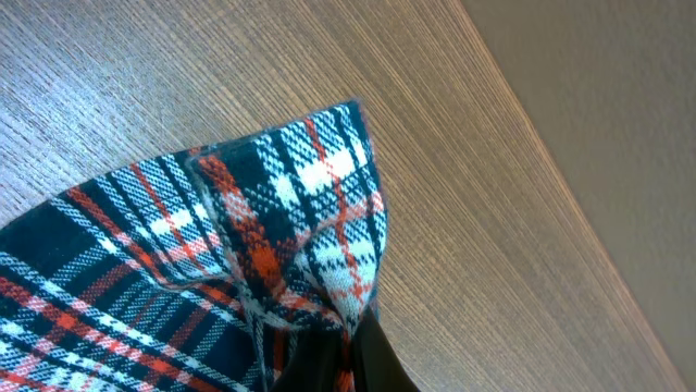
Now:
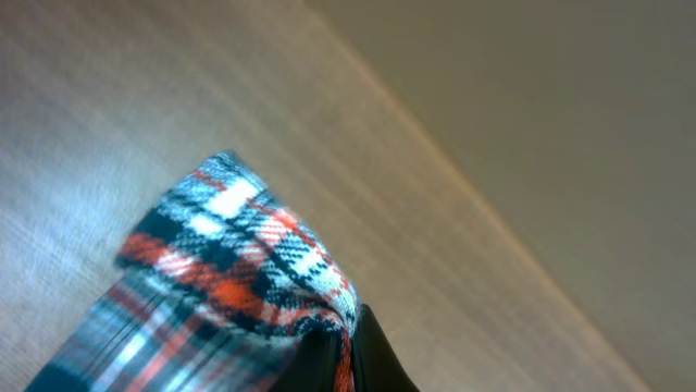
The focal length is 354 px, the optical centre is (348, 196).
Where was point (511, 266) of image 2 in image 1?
[552, 204]
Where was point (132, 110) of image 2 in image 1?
out of view
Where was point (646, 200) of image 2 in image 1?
out of view
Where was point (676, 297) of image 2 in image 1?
out of view
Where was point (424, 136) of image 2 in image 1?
[476, 35]
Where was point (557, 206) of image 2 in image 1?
[629, 133]
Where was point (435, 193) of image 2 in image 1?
[482, 105]
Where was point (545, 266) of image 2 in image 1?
[586, 209]
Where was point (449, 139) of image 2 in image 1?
[508, 40]
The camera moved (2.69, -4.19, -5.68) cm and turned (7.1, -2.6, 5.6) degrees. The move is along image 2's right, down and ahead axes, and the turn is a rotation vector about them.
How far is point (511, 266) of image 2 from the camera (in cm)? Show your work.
Same point in image 1: (552, 204)
Lens distortion: small
With the camera's turn undone = (552, 204) rotated by (-7.1, 2.6, -5.6) degrees = (578, 227)
Shift in x = 578 - 511 = 67 px
Pixels from centre = 578 - 348 = 230 px
Depth = (focal length × move right - pixels from centre × move ahead) / shift = (354 × 2.69 - 230 × (-5.68)) / 67 = (952.26 - (-1306.4)) / 67 = 2258.66 / 67 = 33.7 cm
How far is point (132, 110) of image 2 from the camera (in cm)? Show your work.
Same point in image 1: out of view, so can't triangulate
Depth ≈ 23.4 cm
